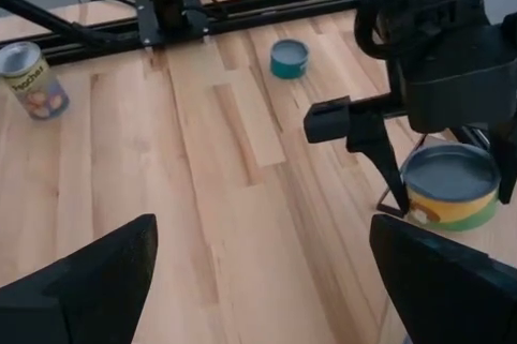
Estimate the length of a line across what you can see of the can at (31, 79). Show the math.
True size ≈ 6.2 cm
Opposite edges: (15, 93), (48, 66)
Apparent size = √((48 - 15)² + (93 - 66)²) = 43 px
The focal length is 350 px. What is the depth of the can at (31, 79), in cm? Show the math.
Distance from the camera = focal length × true size / apparent size = 350 × 6.2 / 43 = 50.5 cm
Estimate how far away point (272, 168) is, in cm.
49.3
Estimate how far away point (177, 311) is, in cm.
39.3
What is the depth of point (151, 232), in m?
0.099
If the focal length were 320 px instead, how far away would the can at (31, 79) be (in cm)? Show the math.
Distance from the camera = focal length × true size / apparent size = 320 × 6.2 / 43 = 46.1 cm
